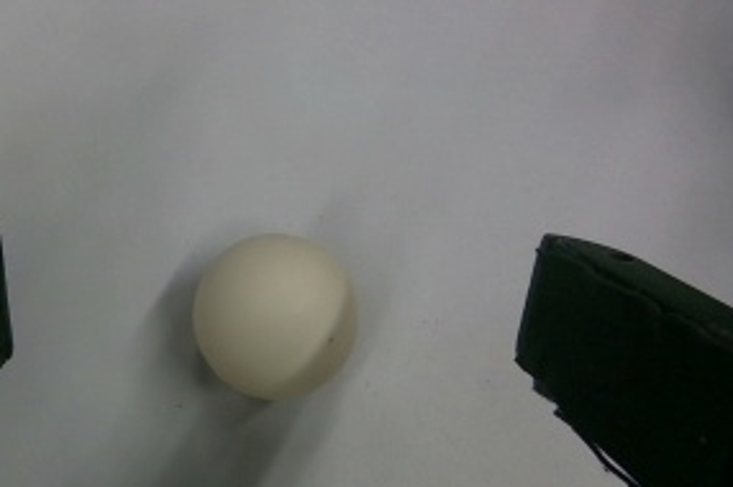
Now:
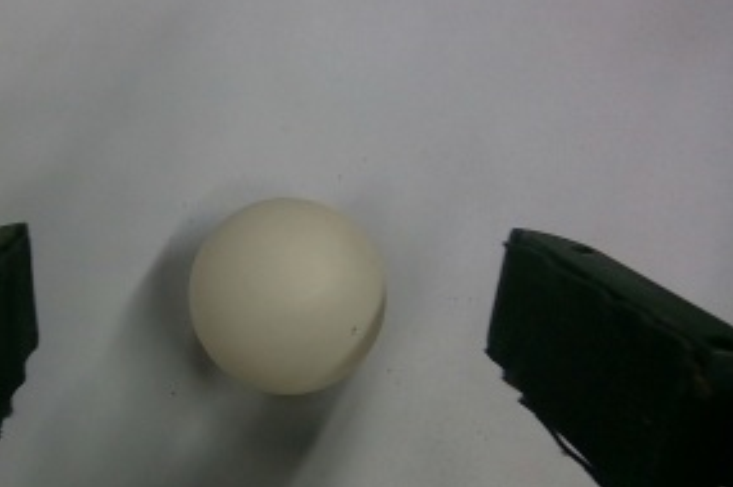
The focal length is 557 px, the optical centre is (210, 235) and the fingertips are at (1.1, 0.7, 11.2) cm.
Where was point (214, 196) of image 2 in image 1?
[212, 234]
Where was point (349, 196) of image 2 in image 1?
[328, 232]
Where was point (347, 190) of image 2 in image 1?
[326, 228]
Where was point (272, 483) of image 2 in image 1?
[251, 485]
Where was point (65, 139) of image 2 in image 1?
[76, 183]
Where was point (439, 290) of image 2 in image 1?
[409, 312]
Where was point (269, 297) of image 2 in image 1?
[258, 313]
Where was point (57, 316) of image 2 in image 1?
[71, 338]
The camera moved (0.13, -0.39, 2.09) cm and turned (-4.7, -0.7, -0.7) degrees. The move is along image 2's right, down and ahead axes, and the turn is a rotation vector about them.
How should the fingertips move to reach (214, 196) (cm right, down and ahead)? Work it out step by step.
Same point in image 1: (212, 234)
Lens distortion: small
With the camera's turn undone = (212, 234) rotated by (4.7, 0.7, 0.7) degrees = (219, 188)
Disparity in y = 188 − 196 = -8 px, too small to triangulate
Depth by eye ≈ 14.1 cm
Right of the camera = (x − centre x) × depth / focal length = (214 − 210) × 14.1 / 557 = 0.1 cm
Down from the camera = (y − centre y) × depth / focal length = (196 − 235) × 14.1 / 557 = -1.0 cm
From the fingertips = (right, down, depth) − fingertips = (0.1, -1.0, 14.1) − (1.1, 0.7, 11.2) = (-1.0, -1.7, 2.9) cm
Between the fingers? no
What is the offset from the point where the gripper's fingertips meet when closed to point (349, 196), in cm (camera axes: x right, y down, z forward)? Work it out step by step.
Same point in image 1: (328, 232)
Lens distortion: small, but the parallax is too slight for a reliable depth
Depth by eye ≈ 14.5 cm
Right of the camera = (x − centre x) × depth / focal length = (349 − 210) × 14.5 / 557 = 3.6 cm
Down from the camera = (y − centre y) × depth / focal length = (196 − 235) × 14.5 / 557 = -1.0 cm
From the fingertips = (right, down, depth) − fingertips = (3.6, -1.0, 14.5) − (1.1, 0.7, 11.2) = (2.5, -1.7, 3.3) cm
Between the fingers? no
